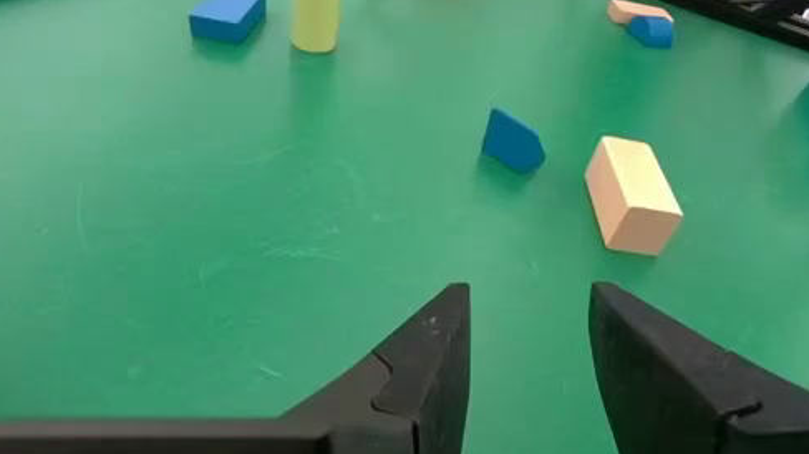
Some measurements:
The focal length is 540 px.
Depth-wise, along the approach, the blue block @ column 227, row 15 lies in front of the fingers by 11 inches.
The lateral offset of the blue block @ column 227, row 15 from the gripper fingertips is 7 inches left.
